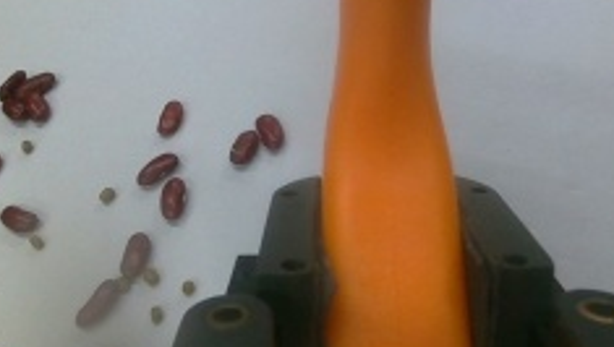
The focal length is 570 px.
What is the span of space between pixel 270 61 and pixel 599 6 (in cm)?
13.1

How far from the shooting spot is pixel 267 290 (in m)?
0.08

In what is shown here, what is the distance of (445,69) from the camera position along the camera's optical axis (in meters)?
0.21

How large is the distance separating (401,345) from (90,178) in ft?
0.56

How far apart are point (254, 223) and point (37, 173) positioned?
91mm

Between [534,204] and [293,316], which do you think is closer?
[293,316]

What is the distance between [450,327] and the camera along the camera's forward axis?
7.8 centimetres

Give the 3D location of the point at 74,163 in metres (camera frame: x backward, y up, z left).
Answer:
(-0.220, 0.004, 0.089)

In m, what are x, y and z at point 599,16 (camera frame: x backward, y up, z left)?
(-0.216, 0.061, -0.113)

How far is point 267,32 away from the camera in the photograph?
240 millimetres

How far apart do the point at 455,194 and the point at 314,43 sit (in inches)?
5.85

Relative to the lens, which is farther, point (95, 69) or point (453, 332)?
point (95, 69)

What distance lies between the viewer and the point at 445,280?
0.264 ft

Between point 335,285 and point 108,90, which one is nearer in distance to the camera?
point 335,285

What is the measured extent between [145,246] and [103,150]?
0.05 meters

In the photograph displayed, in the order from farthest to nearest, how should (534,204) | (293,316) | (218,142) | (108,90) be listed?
(108,90), (218,142), (534,204), (293,316)

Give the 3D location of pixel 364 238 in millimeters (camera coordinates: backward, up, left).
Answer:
(-83, -10, -9)

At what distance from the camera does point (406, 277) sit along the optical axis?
8.0cm

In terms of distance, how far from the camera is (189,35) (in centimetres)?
24.7

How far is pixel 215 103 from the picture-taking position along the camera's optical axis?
22.5cm

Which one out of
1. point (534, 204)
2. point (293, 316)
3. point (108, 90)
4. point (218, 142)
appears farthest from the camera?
point (108, 90)

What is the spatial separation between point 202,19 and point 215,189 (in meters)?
0.09

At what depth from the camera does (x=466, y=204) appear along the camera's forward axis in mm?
93
